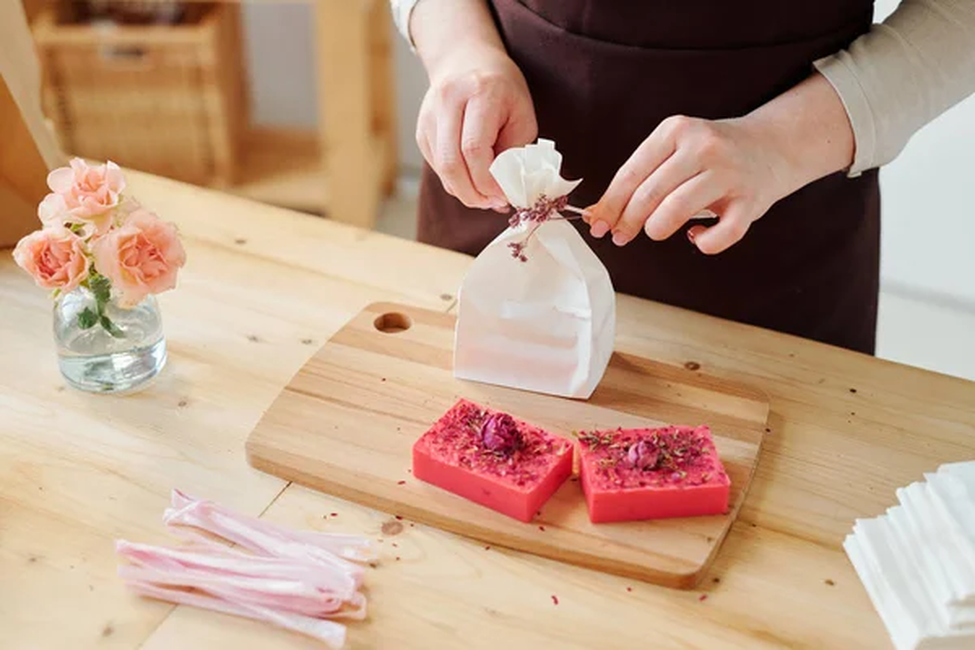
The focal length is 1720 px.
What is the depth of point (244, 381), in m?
1.06
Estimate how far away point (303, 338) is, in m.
1.10
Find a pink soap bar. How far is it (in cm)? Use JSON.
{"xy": [493, 460], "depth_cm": 95.5}
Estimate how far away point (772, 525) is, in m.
0.95
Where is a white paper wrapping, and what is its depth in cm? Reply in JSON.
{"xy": [535, 294], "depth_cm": 103.7}
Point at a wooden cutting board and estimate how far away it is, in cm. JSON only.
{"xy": [418, 387], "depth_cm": 104.3}
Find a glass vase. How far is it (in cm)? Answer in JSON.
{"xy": [108, 343], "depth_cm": 105.1}
